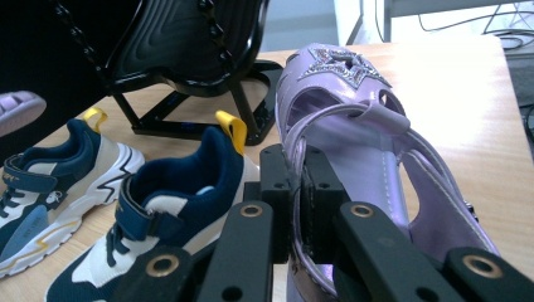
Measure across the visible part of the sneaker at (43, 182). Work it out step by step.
Actual span: about 10.8 cm
Edge pixels: (19, 154), (78, 224)
Span in the image = sqrt((78 - 19)^2 + (224 - 154)^2) = 92 px
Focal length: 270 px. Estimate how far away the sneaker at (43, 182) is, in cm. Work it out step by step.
Distance from the camera = focal length * actual span / span in the image = 270 * 10.8 / 92 = 31.7 cm
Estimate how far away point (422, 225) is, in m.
0.104
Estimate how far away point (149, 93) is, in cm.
62.5
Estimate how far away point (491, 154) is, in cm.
26.1
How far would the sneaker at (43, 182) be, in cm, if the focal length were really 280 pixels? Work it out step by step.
Distance from the camera = focal length * actual span / span in the image = 280 * 10.8 / 92 = 32.9 cm
